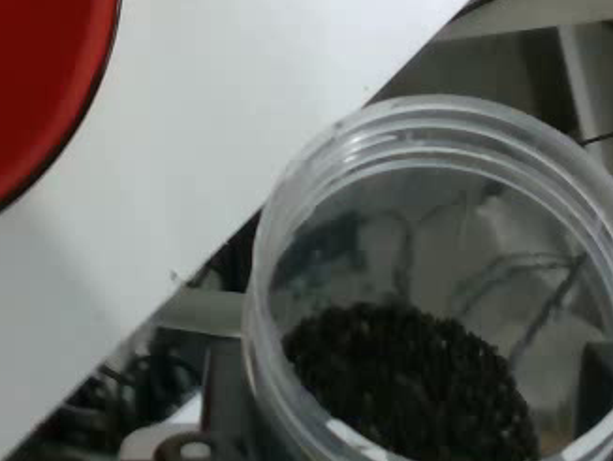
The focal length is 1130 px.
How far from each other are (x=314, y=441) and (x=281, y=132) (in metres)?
0.279

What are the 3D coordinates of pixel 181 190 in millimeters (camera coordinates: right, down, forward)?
(-43, -14, 393)

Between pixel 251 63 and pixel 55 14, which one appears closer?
pixel 55 14

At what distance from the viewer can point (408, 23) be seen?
487mm

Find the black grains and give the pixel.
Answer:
(410, 384)

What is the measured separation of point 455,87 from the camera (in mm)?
1439

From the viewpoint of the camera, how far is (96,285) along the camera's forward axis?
1.203 feet

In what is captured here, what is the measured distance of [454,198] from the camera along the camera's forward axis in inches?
7.96

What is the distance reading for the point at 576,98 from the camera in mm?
1280

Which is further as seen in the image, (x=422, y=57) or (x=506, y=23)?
(x=422, y=57)

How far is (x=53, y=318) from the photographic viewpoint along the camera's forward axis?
0.354 m

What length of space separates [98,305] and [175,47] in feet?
0.304

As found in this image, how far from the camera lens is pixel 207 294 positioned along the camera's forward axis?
40.36 inches

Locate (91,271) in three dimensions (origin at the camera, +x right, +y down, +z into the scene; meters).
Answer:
(-0.070, 0.013, 0.365)

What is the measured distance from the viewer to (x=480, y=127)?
19.6 centimetres

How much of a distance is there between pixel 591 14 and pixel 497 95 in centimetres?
37.3

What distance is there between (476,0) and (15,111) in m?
1.109

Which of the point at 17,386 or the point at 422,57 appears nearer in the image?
the point at 17,386
